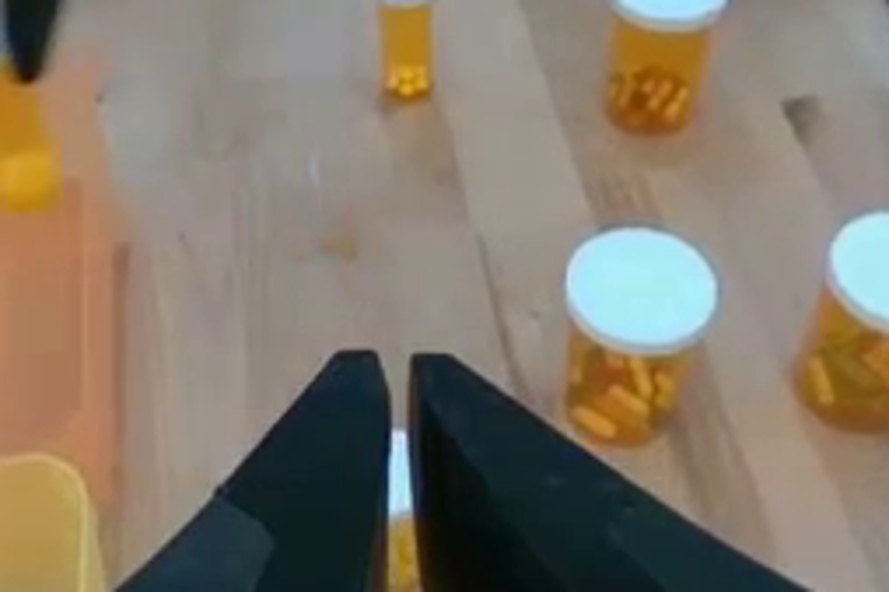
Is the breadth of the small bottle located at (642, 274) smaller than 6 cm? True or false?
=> True.
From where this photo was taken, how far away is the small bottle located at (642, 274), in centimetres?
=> 34.7 cm.
